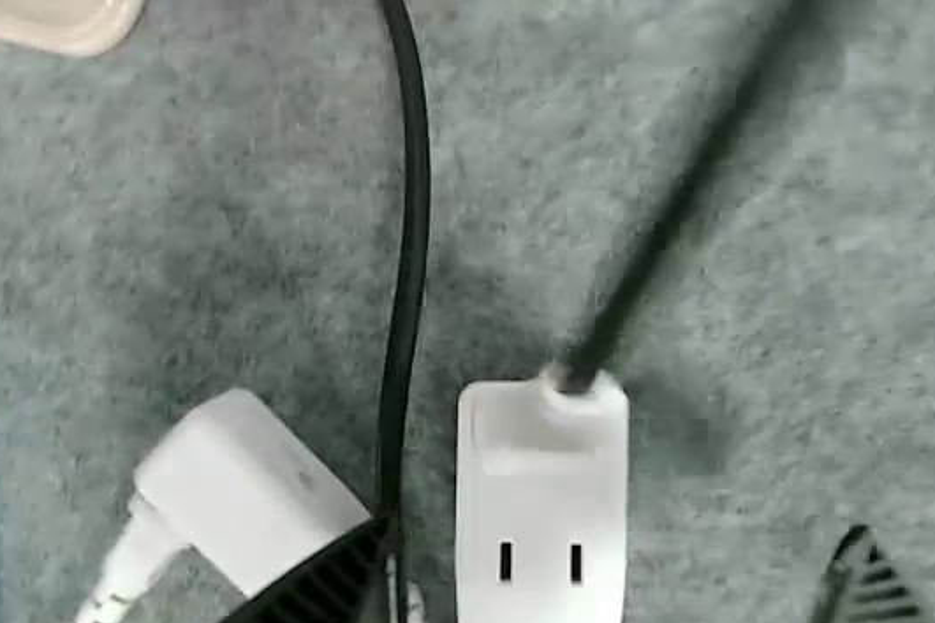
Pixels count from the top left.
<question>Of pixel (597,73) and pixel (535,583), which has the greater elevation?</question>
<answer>Pixel (535,583) is higher.</answer>
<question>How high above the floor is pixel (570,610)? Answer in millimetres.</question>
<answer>It's 30 mm up.</answer>
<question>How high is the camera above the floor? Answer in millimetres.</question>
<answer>The camera is at 152 mm.</answer>
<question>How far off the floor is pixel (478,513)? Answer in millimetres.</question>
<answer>It's 32 mm up.</answer>
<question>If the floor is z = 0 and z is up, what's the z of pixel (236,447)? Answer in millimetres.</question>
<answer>It's 34 mm up.</answer>
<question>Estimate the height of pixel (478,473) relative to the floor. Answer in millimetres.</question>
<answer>Its height is 32 mm.</answer>
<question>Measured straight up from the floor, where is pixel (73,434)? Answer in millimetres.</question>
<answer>Its height is 0 mm.</answer>
